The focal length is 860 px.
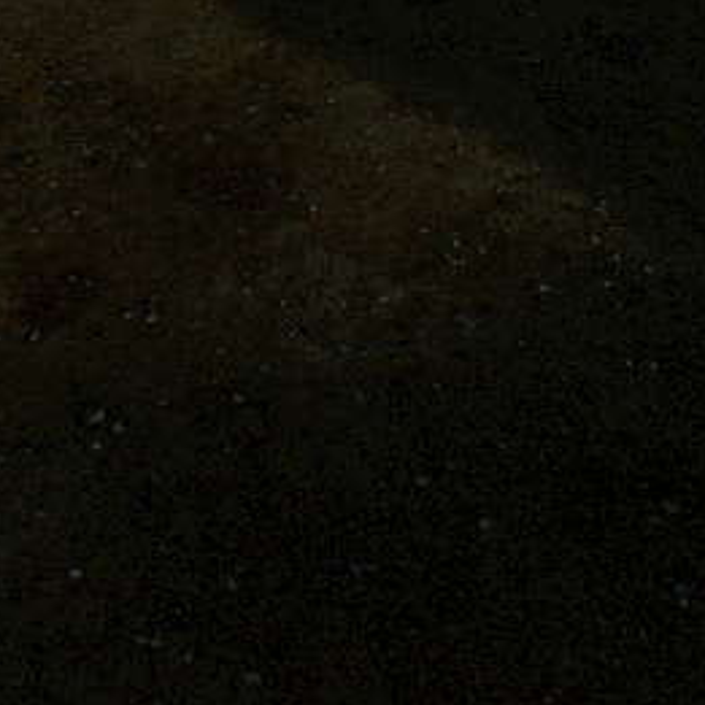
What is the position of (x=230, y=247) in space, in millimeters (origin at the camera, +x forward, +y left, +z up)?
(4900, 707, 615)

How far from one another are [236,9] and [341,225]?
2754mm

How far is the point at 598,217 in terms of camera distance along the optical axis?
5.57m

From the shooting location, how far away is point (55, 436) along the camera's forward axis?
381cm

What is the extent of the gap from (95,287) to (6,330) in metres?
0.55

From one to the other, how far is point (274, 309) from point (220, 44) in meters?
2.78

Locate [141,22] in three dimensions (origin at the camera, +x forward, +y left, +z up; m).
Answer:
(6.36, 1.64, 2.59)

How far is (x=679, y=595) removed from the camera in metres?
3.94

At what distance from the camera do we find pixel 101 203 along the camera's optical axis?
4942mm

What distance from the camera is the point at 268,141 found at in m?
5.59

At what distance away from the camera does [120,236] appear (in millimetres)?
4806

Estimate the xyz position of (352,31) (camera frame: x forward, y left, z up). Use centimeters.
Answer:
(681, 1, 259)

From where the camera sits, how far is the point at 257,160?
5455 mm

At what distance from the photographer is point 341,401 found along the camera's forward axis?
4285 millimetres

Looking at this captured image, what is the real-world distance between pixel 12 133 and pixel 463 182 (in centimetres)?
293

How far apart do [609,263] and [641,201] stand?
0.78m

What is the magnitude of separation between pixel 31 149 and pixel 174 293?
1.54 metres

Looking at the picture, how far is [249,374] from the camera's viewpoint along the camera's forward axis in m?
4.30
